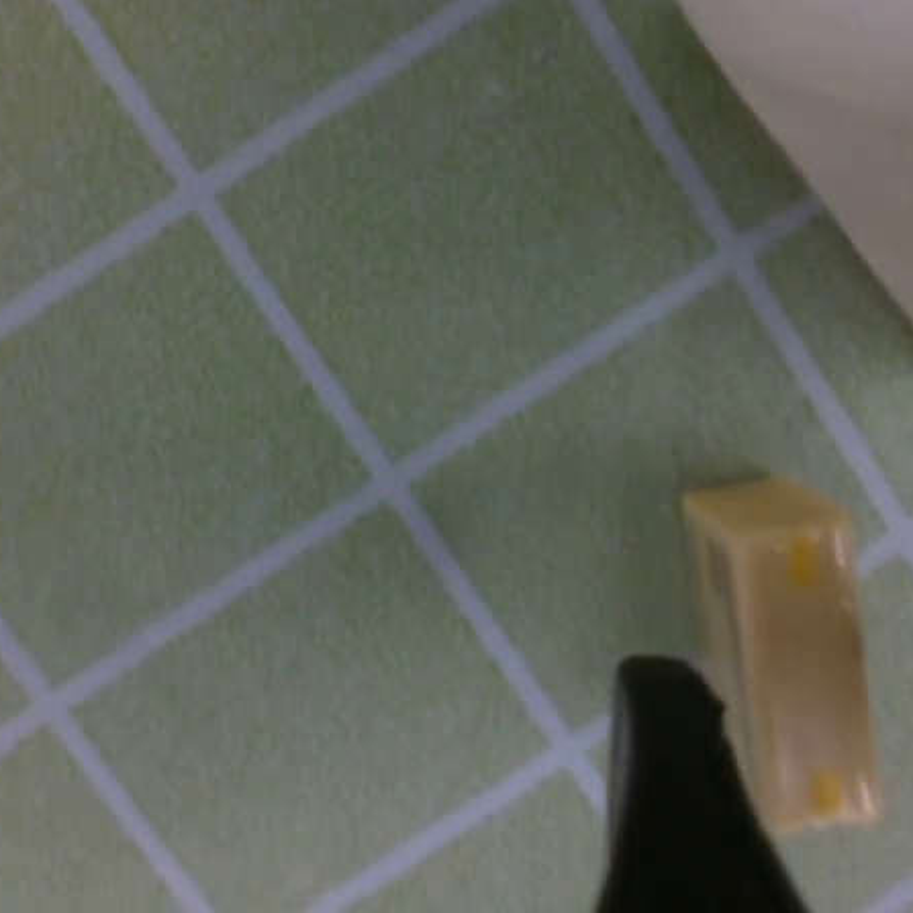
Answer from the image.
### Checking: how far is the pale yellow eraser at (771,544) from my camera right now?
around 5.3 inches

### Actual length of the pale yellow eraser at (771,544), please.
around 1.6 inches

